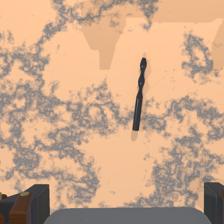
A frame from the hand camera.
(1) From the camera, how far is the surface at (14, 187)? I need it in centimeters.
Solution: 27.6 centimeters.
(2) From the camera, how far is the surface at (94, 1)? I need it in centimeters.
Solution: 25.6 centimeters.
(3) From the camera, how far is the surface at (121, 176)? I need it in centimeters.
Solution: 26.5 centimeters.
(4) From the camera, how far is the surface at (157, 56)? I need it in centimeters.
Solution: 25.4 centimeters.
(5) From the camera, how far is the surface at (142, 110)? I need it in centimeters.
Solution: 25.9 centimeters.
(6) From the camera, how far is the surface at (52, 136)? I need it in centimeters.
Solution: 26.9 centimeters.
